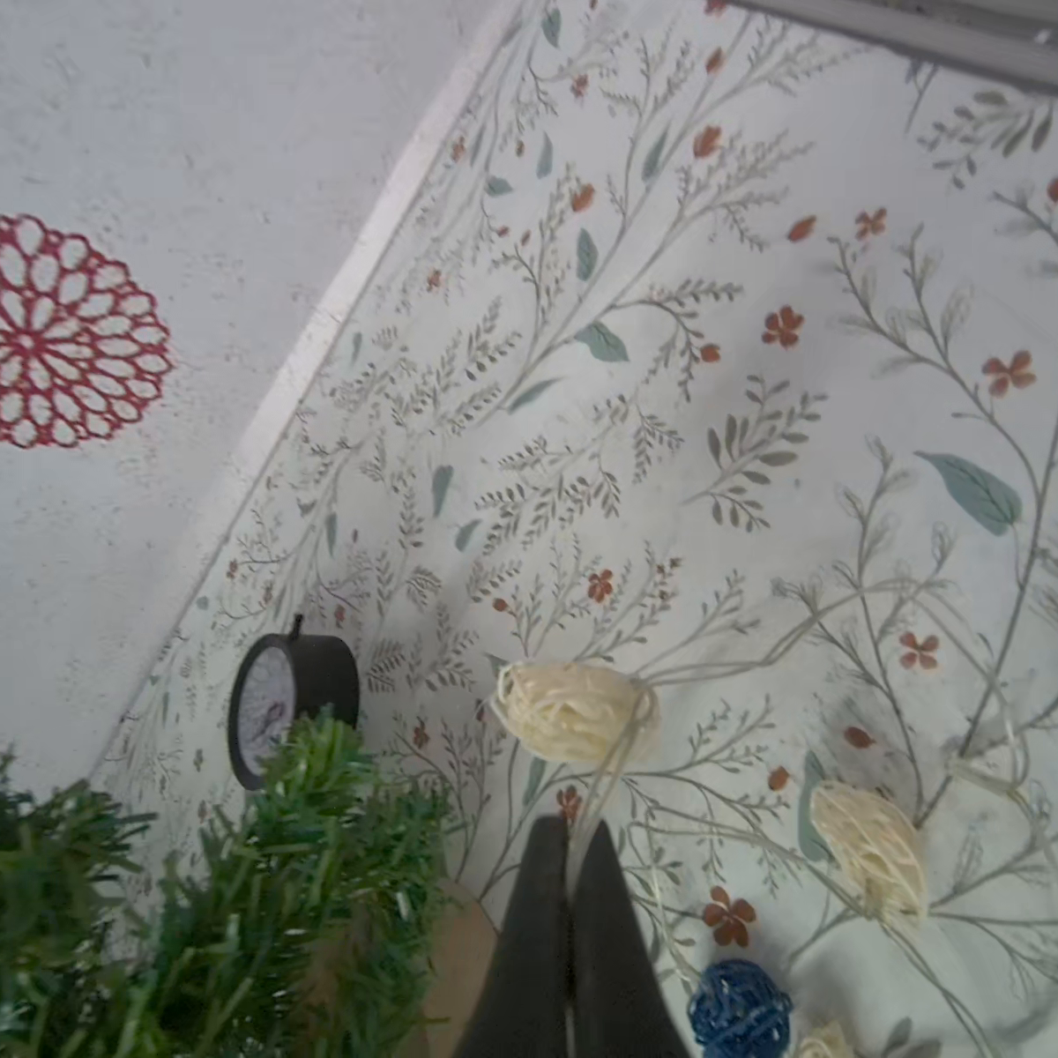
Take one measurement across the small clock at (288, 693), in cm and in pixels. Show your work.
Real span ≈ 9.5 cm
Edges: (228, 735), (350, 651)
Span in pixels = √((350 − 228)² + (735 − 651)²) = 148 px
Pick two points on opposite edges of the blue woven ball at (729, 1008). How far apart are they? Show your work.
Real span ≈ 3.3 cm
Edges: (689, 1008), (792, 1008)
Span in pixels = 792 − 689 = 103 px
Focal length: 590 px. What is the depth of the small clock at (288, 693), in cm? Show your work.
Depth = focal length × real span / span in pixels = 590 × 9.5 / 148 = 37.9 cm
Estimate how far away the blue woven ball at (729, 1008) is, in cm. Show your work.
Depth = focal length × real span / span in pixels = 590 × 3.3 / 103 = 18.9 cm
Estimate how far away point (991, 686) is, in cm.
17.7
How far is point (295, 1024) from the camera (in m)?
0.18
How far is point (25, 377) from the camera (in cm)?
43.6
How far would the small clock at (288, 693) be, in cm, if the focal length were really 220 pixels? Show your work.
Depth = focal length × real span / span in pixels = 220 × 9.5 / 148 = 14.1 cm
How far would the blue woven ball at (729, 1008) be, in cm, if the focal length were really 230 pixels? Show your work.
Depth = focal length × real span / span in pixels = 230 × 3.3 / 103 = 7.4 cm
